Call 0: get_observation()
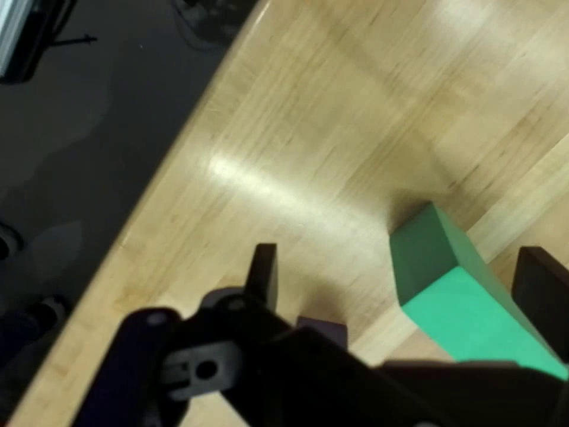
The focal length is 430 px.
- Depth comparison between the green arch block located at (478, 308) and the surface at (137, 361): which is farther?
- The green arch block located at (478, 308).
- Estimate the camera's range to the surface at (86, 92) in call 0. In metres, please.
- Approx. 1.234 m.
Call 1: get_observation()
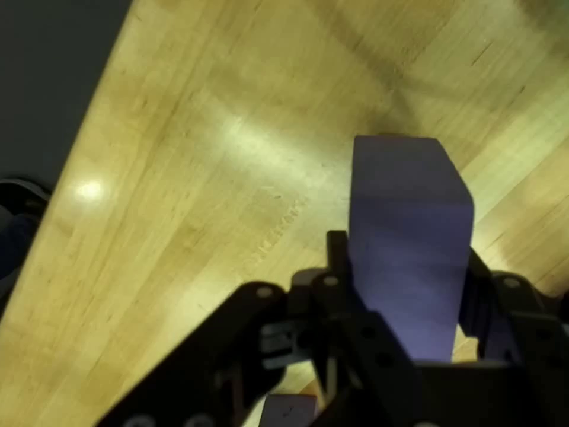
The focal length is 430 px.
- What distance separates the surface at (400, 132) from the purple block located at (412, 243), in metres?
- Approx. 0.099 m.
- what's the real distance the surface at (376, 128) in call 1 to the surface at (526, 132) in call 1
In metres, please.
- Approx. 0.071 m.
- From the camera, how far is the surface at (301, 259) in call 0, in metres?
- Approx. 0.291 m.
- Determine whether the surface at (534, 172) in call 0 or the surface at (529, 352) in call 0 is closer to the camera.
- The surface at (529, 352) in call 0.
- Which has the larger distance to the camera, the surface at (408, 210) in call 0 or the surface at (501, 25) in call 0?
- The surface at (408, 210) in call 0.
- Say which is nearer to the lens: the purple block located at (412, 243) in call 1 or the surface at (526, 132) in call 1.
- The purple block located at (412, 243) in call 1.
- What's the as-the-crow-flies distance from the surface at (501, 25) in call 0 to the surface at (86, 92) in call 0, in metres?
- Approx. 1.231 m.
